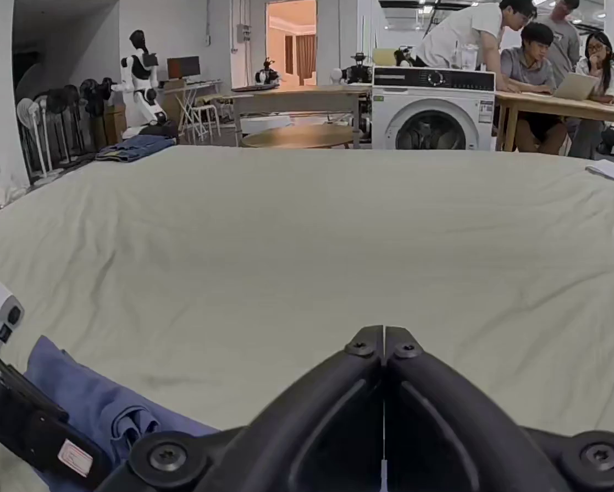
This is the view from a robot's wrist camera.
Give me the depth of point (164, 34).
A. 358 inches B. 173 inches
B
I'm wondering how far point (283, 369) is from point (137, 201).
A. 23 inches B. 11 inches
A
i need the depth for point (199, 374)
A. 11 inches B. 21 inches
A
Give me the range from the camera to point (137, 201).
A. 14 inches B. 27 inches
B
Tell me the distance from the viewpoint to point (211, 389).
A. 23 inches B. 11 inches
B
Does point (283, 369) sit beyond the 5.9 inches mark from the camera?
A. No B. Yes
B
